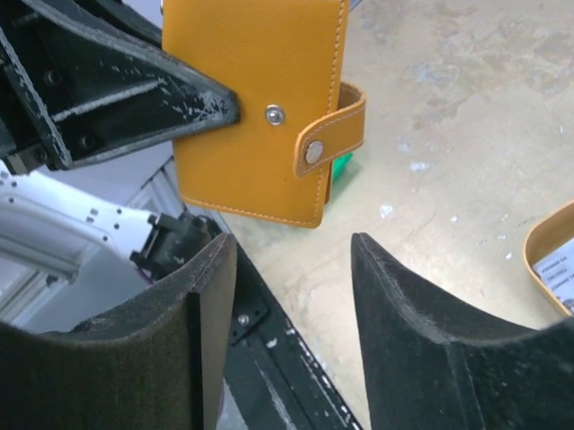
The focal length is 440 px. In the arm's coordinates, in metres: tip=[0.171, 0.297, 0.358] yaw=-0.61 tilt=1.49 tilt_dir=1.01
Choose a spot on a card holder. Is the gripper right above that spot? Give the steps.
Card holder: pixel (255, 18)
Going straight down, the gripper lands at: (481, 389)
Error right in the image ≈ 0.004 m
Error up in the image ≈ 0.077 m
Image right, in the arm's axes = (cos(yaw), sin(yaw)) = (cos(-0.61), sin(-0.61)) = (0.820, -0.573)
Image up, in the arm's axes = (-sin(yaw), cos(yaw)) = (0.573, 0.820)
Move = error right × image right + error up × image up = 0.004 × (0.820, -0.573) + 0.077 × (0.573, 0.820) = (0.047, 0.061) m
Goal = tip + move = (0.171, 0.297) + (0.047, 0.061) = (0.218, 0.358) m
Distance to move = √(0.047² + 0.061²) = 0.077 m
Lined up (within 0.02 m)? 0.077 ≥ 0.02, so no
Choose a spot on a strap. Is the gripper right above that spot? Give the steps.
Strap: pixel (329, 139)
Going straight down, the gripper lands at: (481, 389)
Error right in the image ≈ 0.010 m (measured in the arm's xy plane; from this camera angle, the point appears left of the landing spot)
Error up in the image ≈ 0.048 m
Image right, in the arm's axes = (cos(yaw), sin(yaw)) = (cos(-0.61), sin(-0.61)) = (0.820, -0.573)
Image up, in the arm's axes = (-sin(yaw), cos(yaw)) = (0.573, 0.820)
Move = error right × image right + error up × image up = 0.010 × (0.820, -0.573) + 0.048 × (0.573, 0.820) = (0.036, 0.034) m
Goal = tip + move = (0.171, 0.297) + (0.036, 0.034) = (0.207, 0.331) m
Distance to move = √(0.036² + 0.034²) = 0.050 m
Lined up (within 0.02 m)? 0.050 ≥ 0.02, so no
